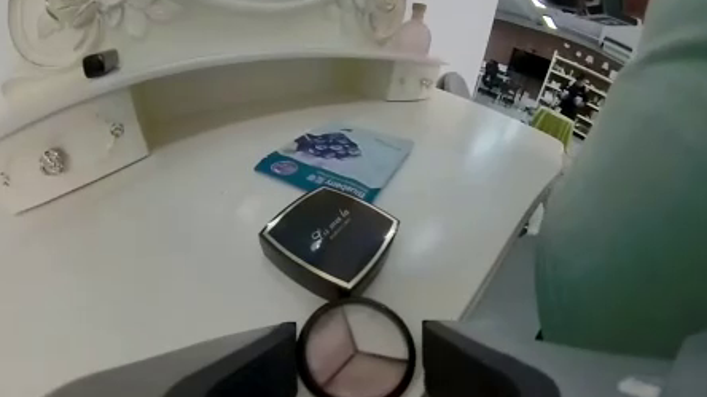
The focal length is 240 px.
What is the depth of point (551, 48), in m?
4.222
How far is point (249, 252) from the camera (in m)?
0.141
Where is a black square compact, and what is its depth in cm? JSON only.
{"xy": [330, 238], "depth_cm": 13.3}
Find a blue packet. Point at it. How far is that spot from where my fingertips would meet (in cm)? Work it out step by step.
Where the fingertips would meet: pixel (370, 316), depth: about 11.0 cm
Blue packet: pixel (336, 161), depth: about 23.5 cm
Forward = object depth - fingertip depth = 23.5 - 11.0 = 12.5 cm
Right of the fingertips: about -2.5 cm
Down from the fingertips: about -9.7 cm
Total distance = sqrt(forward^2 + right^2 + down^2) = sqrt(12.5^2 + (-2.5)^2 + (-9.7)^2) = 16.0 cm
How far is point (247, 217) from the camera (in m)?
0.165
